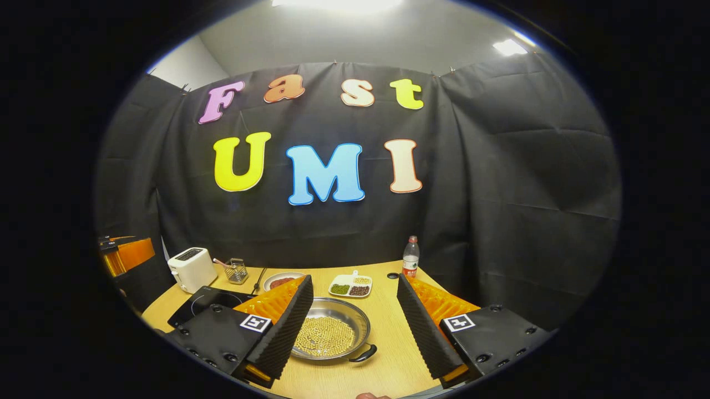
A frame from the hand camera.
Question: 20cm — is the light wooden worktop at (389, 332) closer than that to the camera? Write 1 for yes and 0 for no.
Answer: 0

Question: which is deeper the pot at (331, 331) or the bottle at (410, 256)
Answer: My answer is the bottle.

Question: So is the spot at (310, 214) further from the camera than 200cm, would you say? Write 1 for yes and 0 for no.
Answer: 0

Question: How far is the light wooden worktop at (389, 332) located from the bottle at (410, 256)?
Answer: roughly 32.9cm

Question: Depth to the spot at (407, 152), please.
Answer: The depth is 83.2cm.

